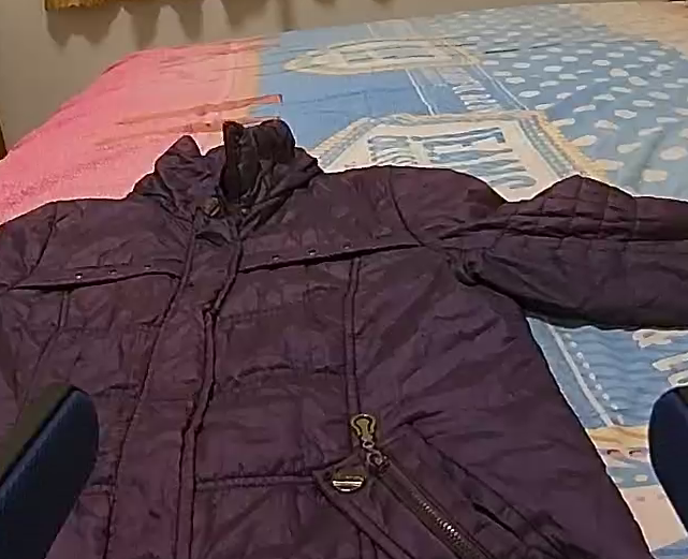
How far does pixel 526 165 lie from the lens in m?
0.691

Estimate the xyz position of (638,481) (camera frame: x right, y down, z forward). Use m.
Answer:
(0.151, 0.109, 0.309)

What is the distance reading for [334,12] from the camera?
2266mm

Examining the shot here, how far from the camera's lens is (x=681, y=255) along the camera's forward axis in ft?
1.451

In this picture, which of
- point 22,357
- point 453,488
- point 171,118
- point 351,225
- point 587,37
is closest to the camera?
point 453,488

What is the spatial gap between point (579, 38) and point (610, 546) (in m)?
1.156

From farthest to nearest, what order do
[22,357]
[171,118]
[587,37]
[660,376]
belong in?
[587,37]
[171,118]
[22,357]
[660,376]

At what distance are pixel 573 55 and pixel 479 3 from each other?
4.347 ft

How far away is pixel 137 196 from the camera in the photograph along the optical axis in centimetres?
66.0

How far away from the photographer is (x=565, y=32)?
124.3 centimetres

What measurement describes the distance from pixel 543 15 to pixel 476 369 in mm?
1304

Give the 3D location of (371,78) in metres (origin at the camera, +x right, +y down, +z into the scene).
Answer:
(0.045, -0.330, 1.053)

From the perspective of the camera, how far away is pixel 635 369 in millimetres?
395

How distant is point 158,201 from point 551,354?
411 millimetres

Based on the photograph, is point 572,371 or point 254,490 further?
point 572,371

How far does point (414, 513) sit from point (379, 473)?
0.034 metres

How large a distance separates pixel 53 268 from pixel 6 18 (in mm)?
2234

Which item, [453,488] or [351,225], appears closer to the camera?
[453,488]

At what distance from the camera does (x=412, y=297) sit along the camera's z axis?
463 millimetres

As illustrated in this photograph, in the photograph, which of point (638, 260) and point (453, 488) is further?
point (638, 260)

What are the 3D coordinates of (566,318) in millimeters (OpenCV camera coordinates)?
(157, 30, 451)

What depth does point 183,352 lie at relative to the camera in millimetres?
444

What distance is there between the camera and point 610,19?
1337 mm
